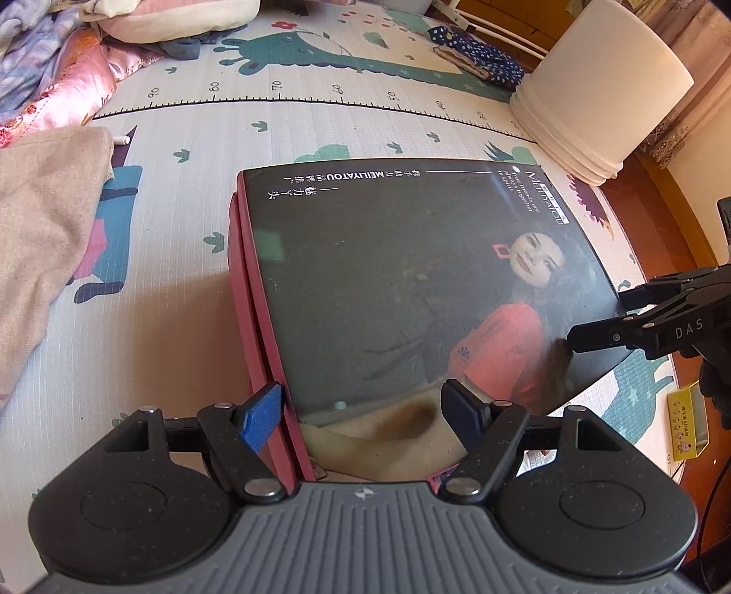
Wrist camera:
Compare the surface at (87, 195) with the surface at (558, 70): which one is closer to the camera?
a. the surface at (558, 70)
b. the surface at (87, 195)
Answer: b.
Which is the closer of the two, the surface at (362, 188) or the surface at (595, 223)?
a. the surface at (362, 188)
b. the surface at (595, 223)
Answer: a.
Which of the two, the surface at (456, 288) or the surface at (551, 116), is further from the camera?
a. the surface at (456, 288)
b. the surface at (551, 116)
Answer: b.
Find the distance between the surface at (391, 235) and the camera.
a. 41 cm
b. 19 cm
Answer: b.
need distance the surface at (456, 288) to the surface at (558, 70)
a. 22 cm
b. 39 cm
c. 121 cm
d. 69 cm
Answer: d.
Distance between the surface at (551, 116) and the surface at (391, 235) please
a. 190 cm
b. 328 cm
c. 110 cm
d. 64 cm
Answer: d.
How far apart are the surface at (87, 195) and the surface at (362, 188) in real space, point to point?
a. 31 cm
b. 60 cm
Answer: a.
